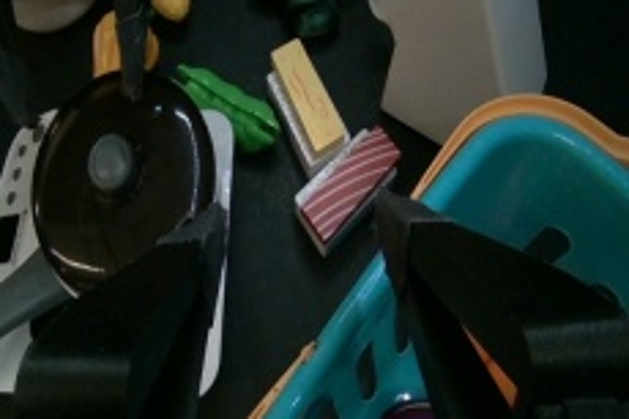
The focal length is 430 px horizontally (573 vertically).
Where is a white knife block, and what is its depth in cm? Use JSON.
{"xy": [469, 36], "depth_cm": 26.7}
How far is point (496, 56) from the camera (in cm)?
26.5
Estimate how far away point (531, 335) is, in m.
0.07
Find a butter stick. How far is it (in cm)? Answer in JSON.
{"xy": [302, 86], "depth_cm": 34.9}
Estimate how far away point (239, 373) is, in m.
0.30
